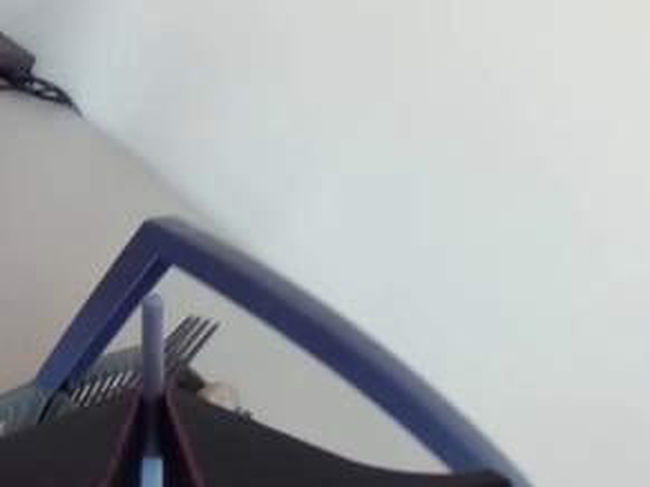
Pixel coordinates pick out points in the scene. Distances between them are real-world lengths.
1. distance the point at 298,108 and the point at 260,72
Close to 8.2 cm.
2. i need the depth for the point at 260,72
Roughly 71.8 cm from the viewpoint.
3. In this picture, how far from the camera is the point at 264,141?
72.6 cm, roughly.
